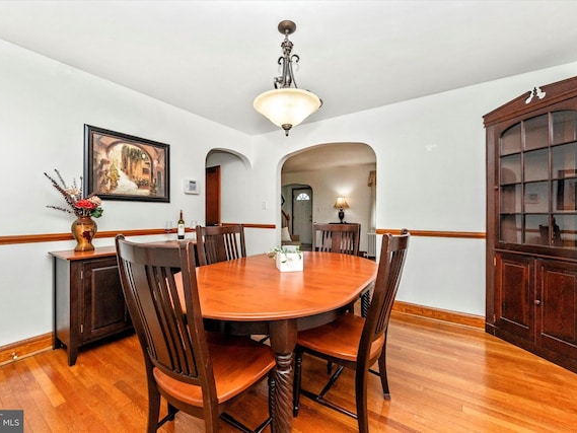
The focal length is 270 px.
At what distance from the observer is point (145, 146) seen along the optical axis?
9.32 feet

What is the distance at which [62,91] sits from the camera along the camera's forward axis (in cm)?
223

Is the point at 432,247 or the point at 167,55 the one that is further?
the point at 432,247

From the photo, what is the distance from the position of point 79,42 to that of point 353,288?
8.34 ft

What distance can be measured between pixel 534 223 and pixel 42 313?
13.2 feet

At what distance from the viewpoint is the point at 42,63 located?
2.12m

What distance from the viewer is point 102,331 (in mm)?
2109

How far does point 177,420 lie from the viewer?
1.44 m

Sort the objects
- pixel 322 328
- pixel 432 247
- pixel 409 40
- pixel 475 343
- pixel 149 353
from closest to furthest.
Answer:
1. pixel 149 353
2. pixel 322 328
3. pixel 409 40
4. pixel 475 343
5. pixel 432 247

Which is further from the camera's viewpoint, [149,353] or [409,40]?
[409,40]

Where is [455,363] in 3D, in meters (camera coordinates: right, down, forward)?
(1.22, 1.08, 2.07)

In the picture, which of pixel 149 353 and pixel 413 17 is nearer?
pixel 149 353

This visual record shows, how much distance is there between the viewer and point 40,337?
6.85 feet

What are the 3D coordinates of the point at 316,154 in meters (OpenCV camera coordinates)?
(0.59, -1.30, 5.82)

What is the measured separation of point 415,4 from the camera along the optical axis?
168 centimetres

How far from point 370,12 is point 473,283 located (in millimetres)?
2568

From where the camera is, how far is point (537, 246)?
2210 mm

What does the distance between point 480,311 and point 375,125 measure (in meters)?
2.27

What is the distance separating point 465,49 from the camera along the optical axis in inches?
85.4

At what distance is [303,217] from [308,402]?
6.95 m

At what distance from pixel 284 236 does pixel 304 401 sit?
391 cm

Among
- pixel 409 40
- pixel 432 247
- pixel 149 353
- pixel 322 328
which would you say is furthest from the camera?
pixel 432 247

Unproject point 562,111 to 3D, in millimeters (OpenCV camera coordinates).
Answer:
(1991, -769, 2085)
